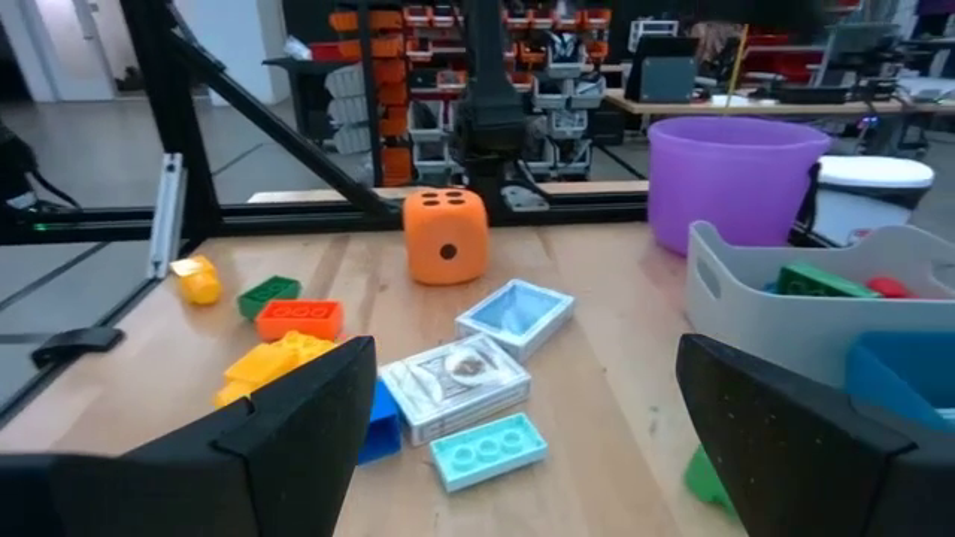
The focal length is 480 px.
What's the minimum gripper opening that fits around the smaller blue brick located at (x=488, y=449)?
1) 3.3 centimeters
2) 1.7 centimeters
1) 3.3 centimeters
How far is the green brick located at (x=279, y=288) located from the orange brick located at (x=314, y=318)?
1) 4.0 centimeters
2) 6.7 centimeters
2) 6.7 centimeters
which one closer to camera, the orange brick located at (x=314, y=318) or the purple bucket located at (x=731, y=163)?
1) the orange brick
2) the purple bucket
1) the orange brick
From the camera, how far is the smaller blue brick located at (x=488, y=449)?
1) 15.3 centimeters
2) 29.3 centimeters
2) 29.3 centimeters
